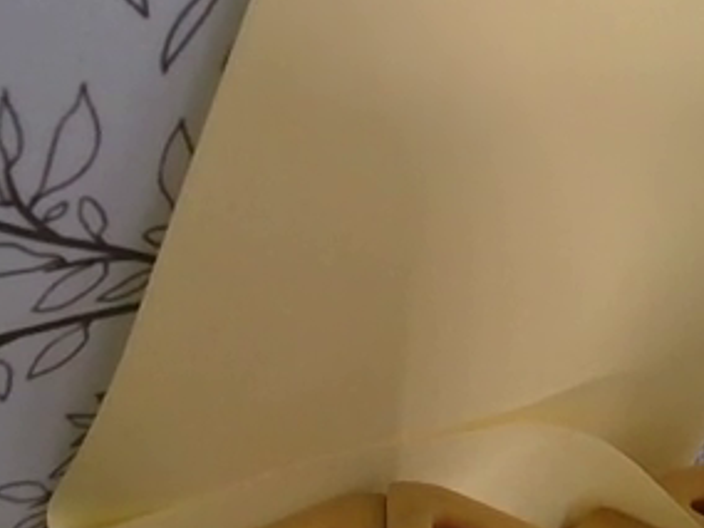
I'm trying to figure out if pixel (692, 427) or pixel (370, 355) is closer to the camera. Which? Answer in a sentence.
=> Of pixel (692, 427) and pixel (370, 355), the lower depth value goes to pixel (370, 355).
Tell me the distance from the viewpoint to pixel (670, 187). Use centimetres. Answer in a sentence.
=> The distance from the camera to pixel (670, 187) is 9.8 cm.
Please compute the straight-line distance between pixel (670, 187) and pixel (692, 427). Use centimetres. Answer in a sentence.
=> Measured in 3D, the distance from pixel (670, 187) to pixel (692, 427) is 4.7 cm.
Next, the distance between pixel (199, 400) and pixel (370, 355). Use centimetres. Answer in a sentence.
=> Going straight from pixel (199, 400) to pixel (370, 355) covers 1.6 cm.
Determine the distance from pixel (407, 135) to pixel (489, 70). Use centimetres. Answer in a sentence.
=> Pixel (489, 70) lies at a distance from pixel (407, 135) of about 0.8 cm.
From this vantage point, how far off is pixel (407, 135) in centimetres? Answer in a sentence.
=> As far as I can tell, pixel (407, 135) is 7.1 cm from the camera.
From the camera, how far is pixel (199, 400) in centimetres? Answer in a sentence.
=> The distance from the camera to pixel (199, 400) is 7.3 cm.
